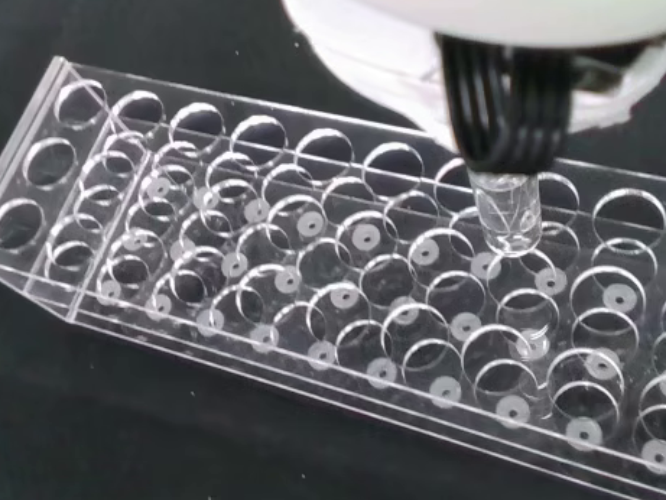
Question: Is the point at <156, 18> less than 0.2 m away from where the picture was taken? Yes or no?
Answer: No

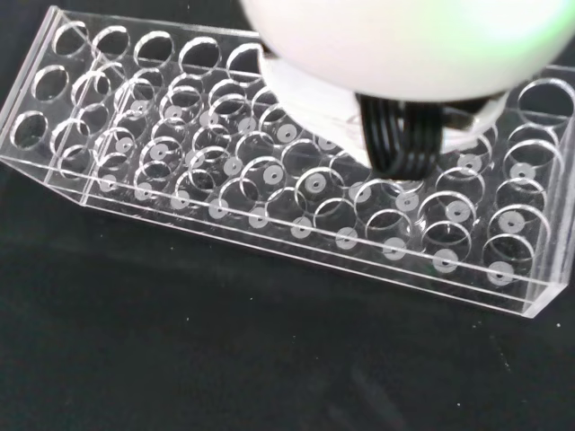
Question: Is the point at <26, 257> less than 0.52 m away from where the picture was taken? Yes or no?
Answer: Yes

